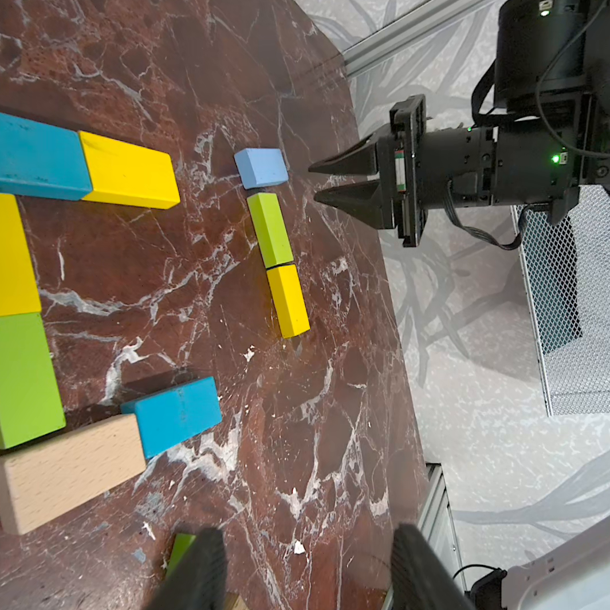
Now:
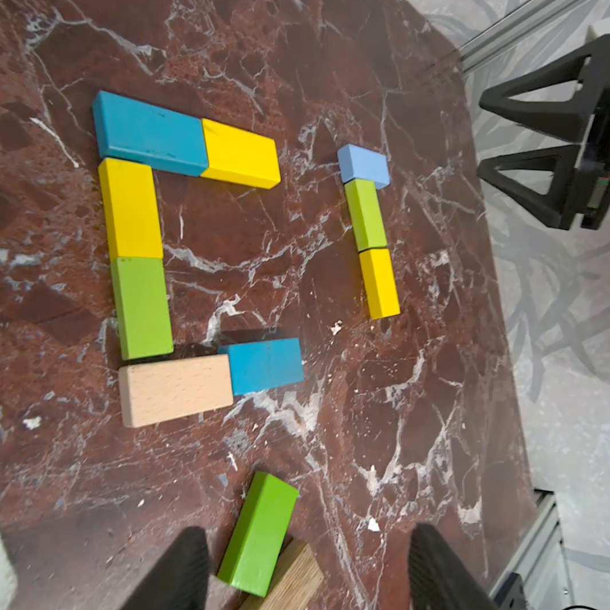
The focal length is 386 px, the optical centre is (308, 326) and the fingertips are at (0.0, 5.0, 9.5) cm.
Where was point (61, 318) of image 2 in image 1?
out of view
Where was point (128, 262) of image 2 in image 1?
out of view
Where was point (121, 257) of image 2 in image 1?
out of view
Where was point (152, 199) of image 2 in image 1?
[20, 235]
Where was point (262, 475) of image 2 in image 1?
[183, 536]
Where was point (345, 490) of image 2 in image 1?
[270, 522]
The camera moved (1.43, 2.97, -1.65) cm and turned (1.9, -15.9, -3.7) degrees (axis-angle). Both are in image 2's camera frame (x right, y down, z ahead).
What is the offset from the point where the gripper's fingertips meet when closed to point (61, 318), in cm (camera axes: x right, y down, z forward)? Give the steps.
In image 1: out of view, so can't triangulate
Depth ≈ 18.9 cm
Right of the camera = (x − centre x) × depth ÷ focal length = (61 − 308) × 18.9 ÷ 386 = -12.1 cm
Down from the camera = (y − centre y) × depth ÷ focal length = (318 − 326) × 18.9 ÷ 386 = -0.4 cm
From the fingertips = (right, down, depth) − fingertips = (-12.1, -0.4, 18.9) − (0.0, 5.0, 9.5) = (-12.1, -5.4, 9.4) cm
Between the fingers? no
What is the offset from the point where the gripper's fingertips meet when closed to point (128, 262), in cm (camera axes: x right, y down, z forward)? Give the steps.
In image 1: out of view, so can't triangulate
Depth ≈ 20.2 cm
Right of the camera ≈ -9.5 cm
Down from the camera ≈ -3.2 cm
From the fingertips = (right, down, depth) − fingertips = (-9.5, -3.2, 20.2) − (0.0, 5.0, 9.5) = (-9.5, -8.2, 10.7) cm
Between the fingers? no
